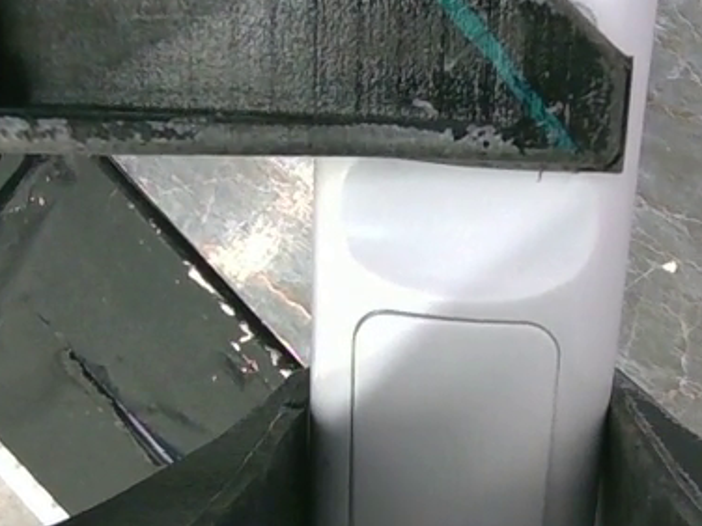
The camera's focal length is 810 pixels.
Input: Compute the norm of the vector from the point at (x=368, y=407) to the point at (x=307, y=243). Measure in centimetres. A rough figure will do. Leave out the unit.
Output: 19
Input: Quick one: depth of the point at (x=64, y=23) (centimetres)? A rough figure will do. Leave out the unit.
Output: 10
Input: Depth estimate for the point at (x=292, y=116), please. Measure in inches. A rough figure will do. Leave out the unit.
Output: 4
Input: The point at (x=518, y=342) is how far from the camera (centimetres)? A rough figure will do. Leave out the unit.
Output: 10
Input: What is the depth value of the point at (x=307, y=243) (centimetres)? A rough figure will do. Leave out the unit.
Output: 30
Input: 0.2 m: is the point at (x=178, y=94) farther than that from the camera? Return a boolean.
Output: False
